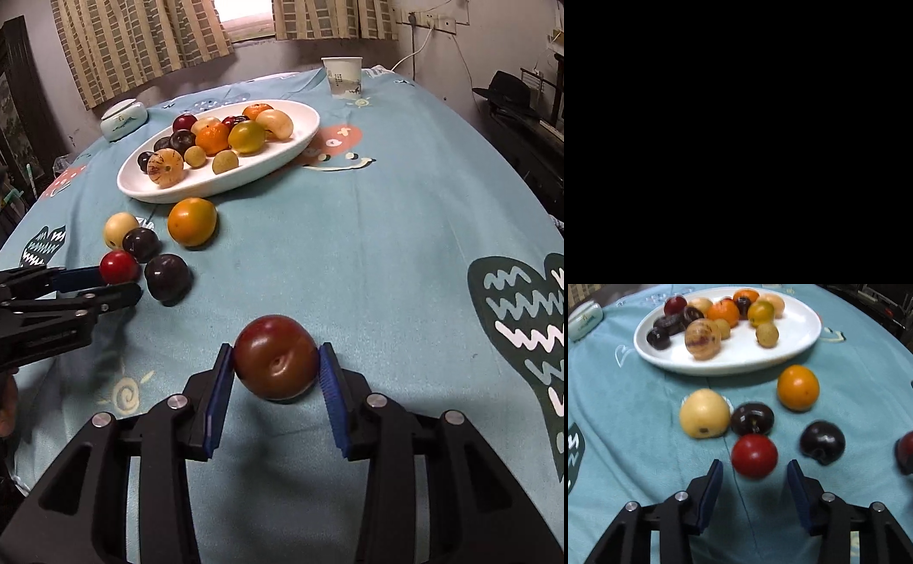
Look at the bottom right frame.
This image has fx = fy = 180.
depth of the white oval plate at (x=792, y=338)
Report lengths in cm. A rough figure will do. Somewhere near 20 cm.
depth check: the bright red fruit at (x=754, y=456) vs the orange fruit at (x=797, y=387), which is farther The orange fruit is deeper.
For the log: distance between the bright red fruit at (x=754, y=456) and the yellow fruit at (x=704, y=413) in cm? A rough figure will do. It comes to 5 cm.
